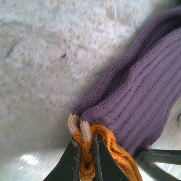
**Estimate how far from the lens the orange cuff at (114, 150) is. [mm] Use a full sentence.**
The orange cuff at (114, 150) lies at roughly 98 mm from the camera.

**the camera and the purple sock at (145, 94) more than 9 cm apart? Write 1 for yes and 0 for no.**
1

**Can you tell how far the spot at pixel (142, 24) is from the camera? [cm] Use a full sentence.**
The camera is separated from the spot at pixel (142, 24) by 9.9 cm.

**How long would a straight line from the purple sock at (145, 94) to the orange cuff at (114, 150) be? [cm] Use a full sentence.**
In the real scene, the purple sock at (145, 94) and the orange cuff at (114, 150) are separated by 4.8 cm, point to point.

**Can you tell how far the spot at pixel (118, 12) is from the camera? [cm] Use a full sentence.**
The z-distance from the camera to the spot at pixel (118, 12) is 8.5 cm.

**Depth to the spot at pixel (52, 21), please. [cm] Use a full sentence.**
The estimated depth of the spot at pixel (52, 21) from the camera is 6.6 cm.

